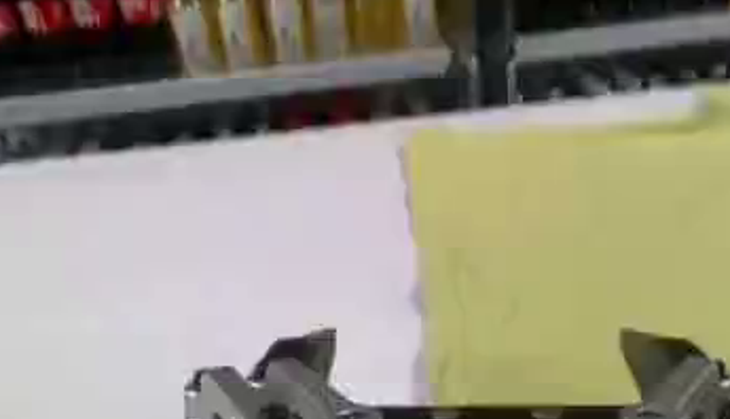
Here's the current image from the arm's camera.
Input: For this image, is the point at (176, 111) less than 27 in away from the camera?
Output: No.
Input: What's the depth of the point at (45, 280) in this frame? Give it in inches. Use a full sentence.
Output: From the lens, the point at (45, 280) is about 18.5 in away.
Input: Along the viewing direction, how far away is the point at (47, 51)? Give it in inches. Use a full sentence.
Output: From the viewpoint of this photo, the point at (47, 51) is 43.9 in away.
